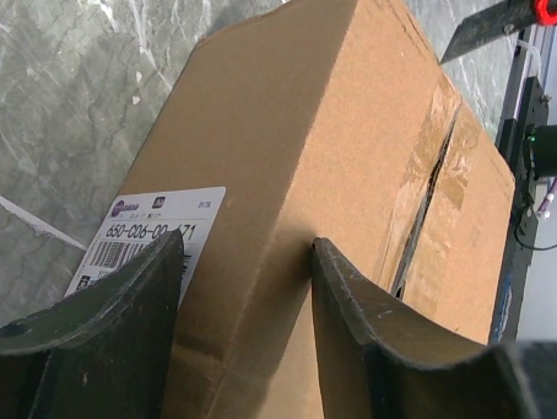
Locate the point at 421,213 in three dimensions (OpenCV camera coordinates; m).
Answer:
(0.058, 0.001, 0.196)

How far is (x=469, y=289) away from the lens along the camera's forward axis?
228mm

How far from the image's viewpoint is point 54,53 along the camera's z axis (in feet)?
0.624

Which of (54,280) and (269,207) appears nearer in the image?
(269,207)

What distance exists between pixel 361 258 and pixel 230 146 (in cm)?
6.0

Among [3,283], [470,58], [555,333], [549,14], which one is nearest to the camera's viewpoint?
[3,283]

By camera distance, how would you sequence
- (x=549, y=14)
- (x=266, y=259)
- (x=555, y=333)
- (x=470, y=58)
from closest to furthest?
1. (x=266, y=259)
2. (x=549, y=14)
3. (x=470, y=58)
4. (x=555, y=333)

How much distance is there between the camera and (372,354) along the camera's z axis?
0.066m

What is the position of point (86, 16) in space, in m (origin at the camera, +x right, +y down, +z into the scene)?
(-0.082, -0.083, 0.200)

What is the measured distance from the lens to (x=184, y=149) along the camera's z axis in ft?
0.629

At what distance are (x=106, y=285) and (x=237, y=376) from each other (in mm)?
48

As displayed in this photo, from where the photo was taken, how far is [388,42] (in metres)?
0.176

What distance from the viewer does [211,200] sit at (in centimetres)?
16.2

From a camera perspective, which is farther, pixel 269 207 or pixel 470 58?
pixel 470 58

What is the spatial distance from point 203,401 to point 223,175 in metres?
0.073

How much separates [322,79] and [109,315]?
103mm

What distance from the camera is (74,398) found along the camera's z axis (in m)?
0.066

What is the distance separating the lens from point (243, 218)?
147 millimetres

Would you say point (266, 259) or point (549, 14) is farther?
point (549, 14)

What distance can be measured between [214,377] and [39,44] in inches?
5.81

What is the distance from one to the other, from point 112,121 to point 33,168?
0.040 metres

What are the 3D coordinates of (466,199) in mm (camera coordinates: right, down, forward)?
(87, -5, 224)

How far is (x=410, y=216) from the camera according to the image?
190mm
